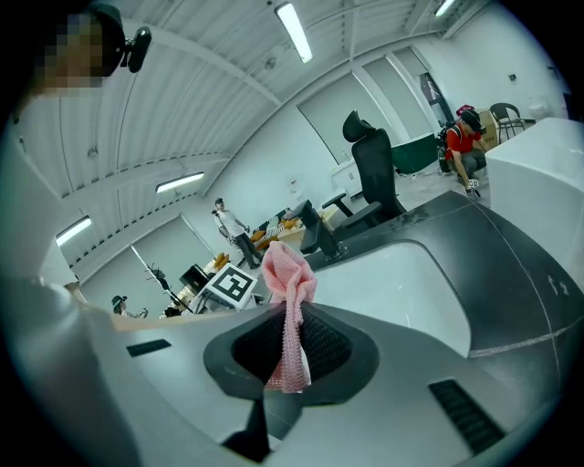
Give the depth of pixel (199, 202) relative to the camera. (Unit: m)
3.860 m.
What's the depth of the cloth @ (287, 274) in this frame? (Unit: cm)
11.4 cm.
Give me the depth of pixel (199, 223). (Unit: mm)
3723 mm.
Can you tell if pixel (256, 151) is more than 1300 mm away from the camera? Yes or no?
Yes.
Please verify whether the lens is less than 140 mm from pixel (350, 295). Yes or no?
No.
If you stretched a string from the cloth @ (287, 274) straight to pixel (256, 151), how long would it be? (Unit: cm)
372.2 cm.
